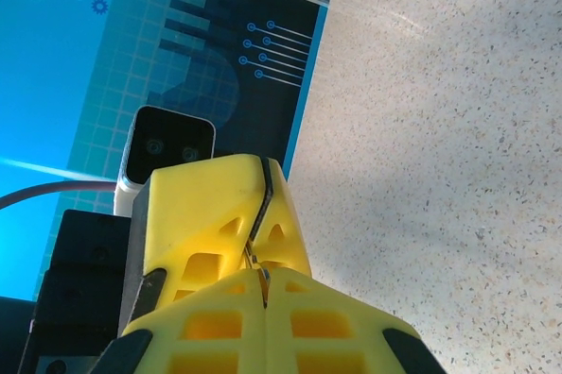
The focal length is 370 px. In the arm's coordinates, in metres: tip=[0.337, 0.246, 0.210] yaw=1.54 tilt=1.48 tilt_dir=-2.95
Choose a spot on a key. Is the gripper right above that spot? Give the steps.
Key: at (252, 256)
Spot straight below the gripper: right of the picture
Gap right in the picture ≈ -0.001 m
Gap up in the picture ≈ 0.009 m
Picture right, in the arm's axes = (cos(yaw), sin(yaw)) = (cos(1.54), sin(1.54)) = (0.031, 1.000)
Picture up, in the arm's axes = (-sin(yaw), cos(yaw)) = (-1.000, 0.031)
Move = gap right · picture right + gap up · picture up = -0.001 · (0.031, 1.000) + 0.009 · (-1.000, 0.031) = (-0.009, -0.001) m
New position = tip + move = (0.337, 0.246) + (-0.009, -0.001) = (0.328, 0.245) m
Distance to move = √((-0.009)² + (-0.001)²) = 0.009 m
Lined up (within 0.02 m)? 0.009 < 0.02, so yes
